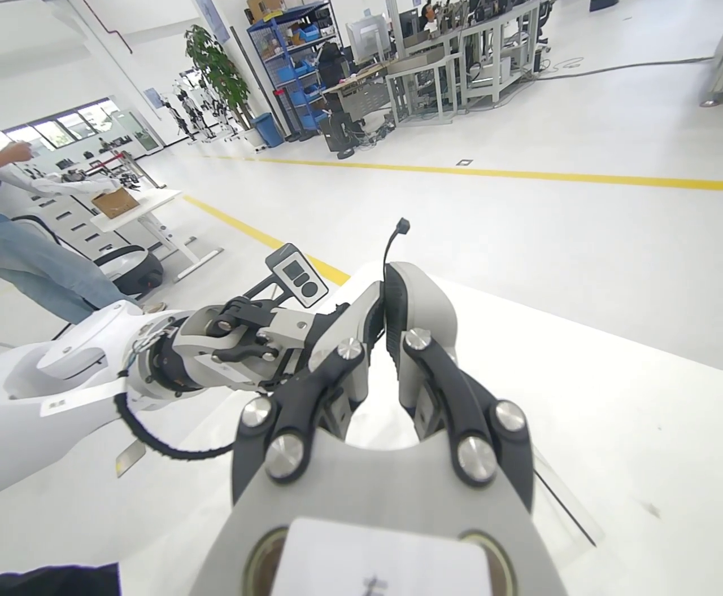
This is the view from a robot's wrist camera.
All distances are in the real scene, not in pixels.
point (91, 210) → point (163, 131) length - 4.11 m
lens-to-point (163, 131) distance - 5.24 m
point (411, 26) distance from point (250, 221) - 3.45 m
point (91, 210) distance from lens - 2.42 m
depth difference (point (411, 26) farther than point (571, 210)) - 1.92 m
farther one between point (302, 44) and point (212, 284) - point (302, 44)
range to point (250, 221) - 2.79 m
